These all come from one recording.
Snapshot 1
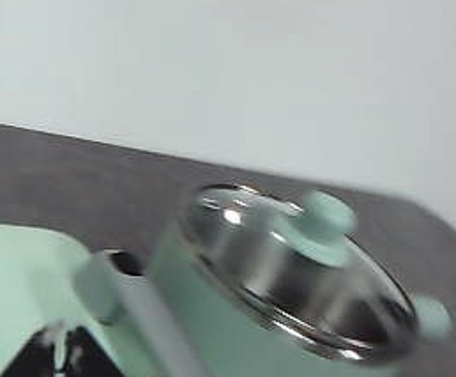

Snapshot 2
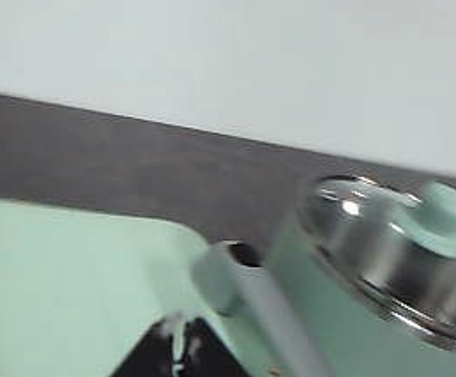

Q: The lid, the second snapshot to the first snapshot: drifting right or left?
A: Left.
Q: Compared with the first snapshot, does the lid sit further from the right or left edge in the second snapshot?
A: Left.
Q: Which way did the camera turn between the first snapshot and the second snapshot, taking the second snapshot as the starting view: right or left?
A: Right.
